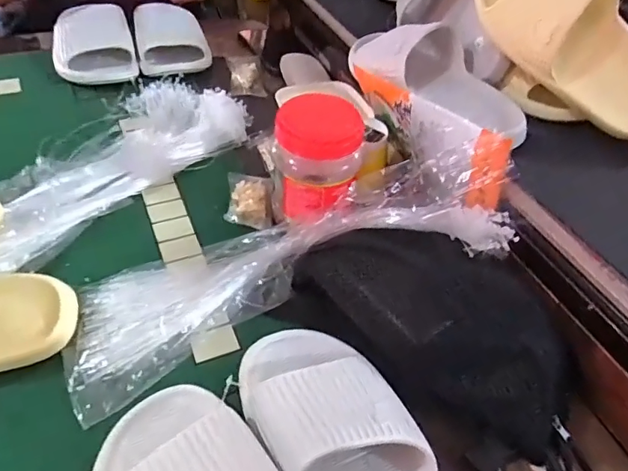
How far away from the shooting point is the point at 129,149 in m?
0.624

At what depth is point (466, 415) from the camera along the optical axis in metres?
0.401

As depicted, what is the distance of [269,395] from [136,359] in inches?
5.11

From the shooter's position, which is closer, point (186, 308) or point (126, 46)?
point (186, 308)

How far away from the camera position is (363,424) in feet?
1.134

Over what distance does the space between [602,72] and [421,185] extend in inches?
9.68

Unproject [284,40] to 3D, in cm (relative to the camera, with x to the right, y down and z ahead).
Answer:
(-5.1, -34.7, 89.3)

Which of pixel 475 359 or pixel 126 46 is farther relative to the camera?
pixel 126 46

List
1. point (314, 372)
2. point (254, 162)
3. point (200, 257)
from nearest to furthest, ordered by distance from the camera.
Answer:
point (314, 372) < point (200, 257) < point (254, 162)

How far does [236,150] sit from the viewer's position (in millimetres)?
647

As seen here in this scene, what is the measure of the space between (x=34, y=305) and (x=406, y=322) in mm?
312

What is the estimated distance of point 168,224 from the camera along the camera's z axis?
56.0 centimetres

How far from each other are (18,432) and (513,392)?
1.241ft

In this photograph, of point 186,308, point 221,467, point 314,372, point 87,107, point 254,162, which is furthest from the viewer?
point 87,107

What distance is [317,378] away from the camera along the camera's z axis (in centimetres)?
38.5

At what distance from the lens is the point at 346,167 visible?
506 millimetres

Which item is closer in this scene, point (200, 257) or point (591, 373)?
point (591, 373)

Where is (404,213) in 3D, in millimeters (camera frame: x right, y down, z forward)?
(81, -20, 446)

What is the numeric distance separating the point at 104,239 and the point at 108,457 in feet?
0.801

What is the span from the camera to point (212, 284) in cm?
47.7

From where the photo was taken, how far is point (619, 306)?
1.271 ft

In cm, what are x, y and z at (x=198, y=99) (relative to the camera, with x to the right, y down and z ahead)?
(-15.8, -18.7, 70.2)

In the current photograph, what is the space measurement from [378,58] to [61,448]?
0.480m
